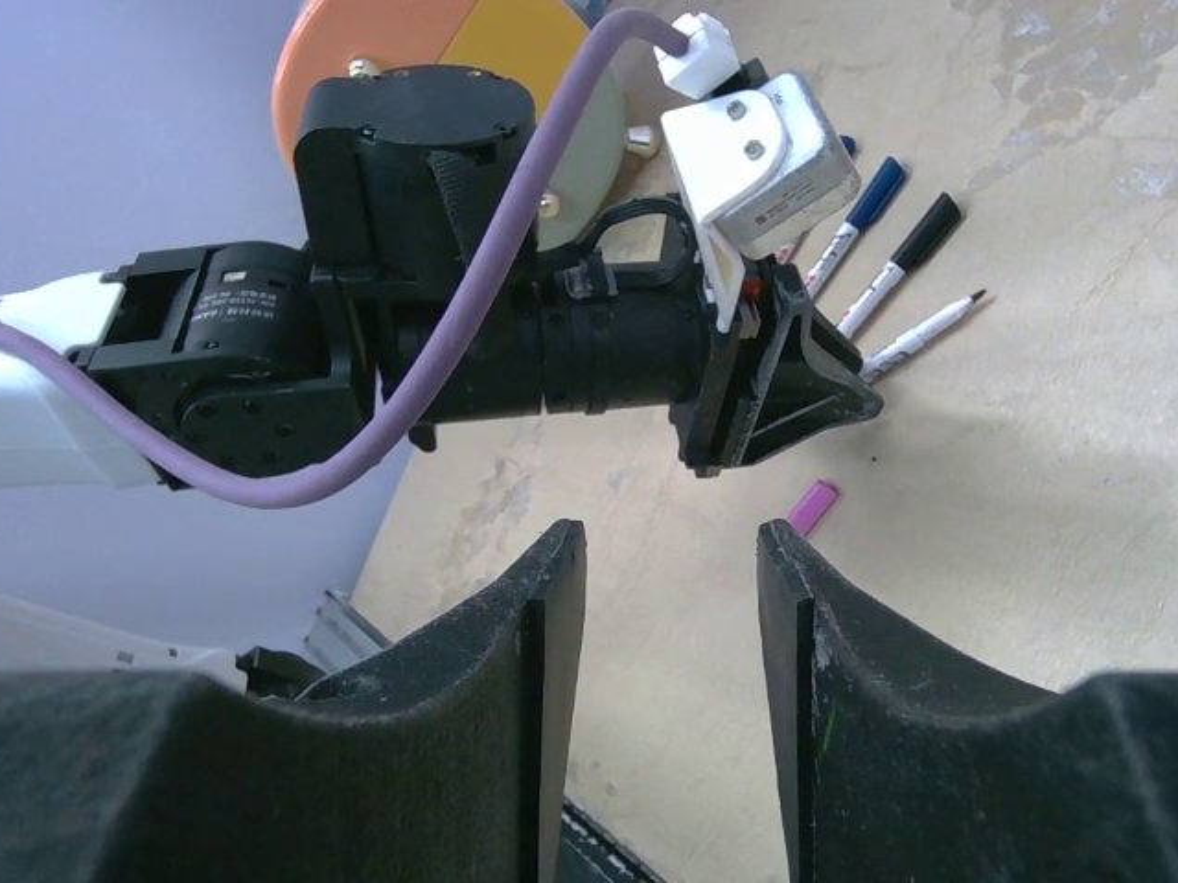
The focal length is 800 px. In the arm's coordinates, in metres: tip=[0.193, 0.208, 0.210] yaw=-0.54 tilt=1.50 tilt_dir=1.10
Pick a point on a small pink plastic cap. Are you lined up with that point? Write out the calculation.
Small pink plastic cap: at (814, 506)
Where the gripper would land if lowered vertically: (1093, 726)
Gap right in the picture ≈ -0.095 m
Gap up in the picture ≈ 0.119 m
Picture right, in the arm's axes = (cos(yaw), sin(yaw)) = (cos(-0.54), sin(-0.54)) = (0.858, -0.514)
Picture up, in the arm's axes = (-sin(yaw), cos(yaw)) = (0.514, 0.858)
Move = gap right * picture right + gap up * picture up = -0.095 * (0.858, -0.514) + 0.119 * (0.514, 0.858) = (-0.020, 0.151) m
Target = tip + move = (0.193, 0.208) + (-0.020, 0.151) = (0.173, 0.359) m
Length of the move = sqrt((-0.020)^2 + 0.151^2) = 0.152 m
Lined up (within 0.02 m)? 0.152 >= 0.02, so no
